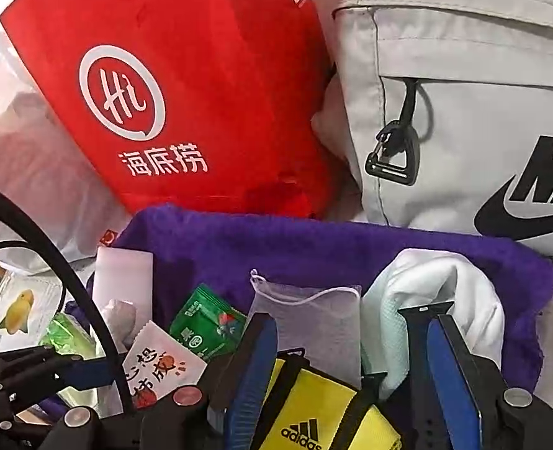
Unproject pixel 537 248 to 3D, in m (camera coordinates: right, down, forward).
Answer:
(0.167, 0.016, 0.206)

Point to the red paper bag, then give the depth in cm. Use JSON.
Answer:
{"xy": [183, 51], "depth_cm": 21.4}

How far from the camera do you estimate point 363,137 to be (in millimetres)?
241

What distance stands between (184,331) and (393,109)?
208mm

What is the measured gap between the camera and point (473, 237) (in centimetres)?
21.9

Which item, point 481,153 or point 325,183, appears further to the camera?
point 325,183

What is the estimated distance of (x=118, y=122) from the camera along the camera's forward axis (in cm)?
28.2

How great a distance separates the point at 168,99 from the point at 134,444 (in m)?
0.223

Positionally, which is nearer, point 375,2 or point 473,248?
point 375,2

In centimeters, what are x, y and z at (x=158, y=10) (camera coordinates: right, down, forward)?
(-7.6, -12.5, 19.6)

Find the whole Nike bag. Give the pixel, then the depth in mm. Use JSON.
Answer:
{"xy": [549, 113], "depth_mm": 163}

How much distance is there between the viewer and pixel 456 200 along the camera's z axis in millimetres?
214

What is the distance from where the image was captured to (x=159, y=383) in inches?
8.22

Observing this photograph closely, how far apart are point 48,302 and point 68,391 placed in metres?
0.199

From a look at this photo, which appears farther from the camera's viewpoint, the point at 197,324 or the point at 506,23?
the point at 197,324

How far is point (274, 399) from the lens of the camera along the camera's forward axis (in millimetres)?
205

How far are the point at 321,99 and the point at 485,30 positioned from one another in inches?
5.64

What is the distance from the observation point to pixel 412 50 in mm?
191

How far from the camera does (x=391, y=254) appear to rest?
0.246 meters
